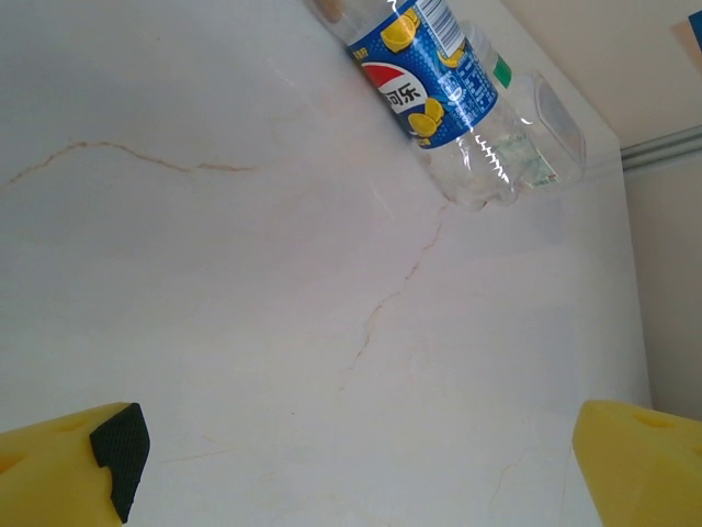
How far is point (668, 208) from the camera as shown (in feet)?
2.23

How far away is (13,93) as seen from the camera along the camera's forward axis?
0.477 ft

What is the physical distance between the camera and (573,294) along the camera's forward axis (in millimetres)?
450

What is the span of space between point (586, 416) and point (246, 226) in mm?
155

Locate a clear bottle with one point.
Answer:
(530, 125)

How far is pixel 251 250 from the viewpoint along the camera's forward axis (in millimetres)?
199

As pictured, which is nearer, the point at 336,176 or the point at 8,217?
the point at 8,217

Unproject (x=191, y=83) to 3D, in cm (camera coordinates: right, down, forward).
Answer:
(-7.1, -8.0, 19.1)

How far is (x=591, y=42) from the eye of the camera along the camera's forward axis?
0.49m

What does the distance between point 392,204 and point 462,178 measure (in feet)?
0.17

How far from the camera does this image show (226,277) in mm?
189

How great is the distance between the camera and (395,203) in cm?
27.5

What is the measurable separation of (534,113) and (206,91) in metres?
0.23

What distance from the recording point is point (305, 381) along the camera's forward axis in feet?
0.68

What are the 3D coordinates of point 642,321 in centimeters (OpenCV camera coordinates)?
(45.5, 9.1, 66.8)

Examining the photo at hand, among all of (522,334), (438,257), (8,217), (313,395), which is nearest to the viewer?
(8,217)

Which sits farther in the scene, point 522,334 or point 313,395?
point 522,334

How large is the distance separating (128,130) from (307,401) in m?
0.14
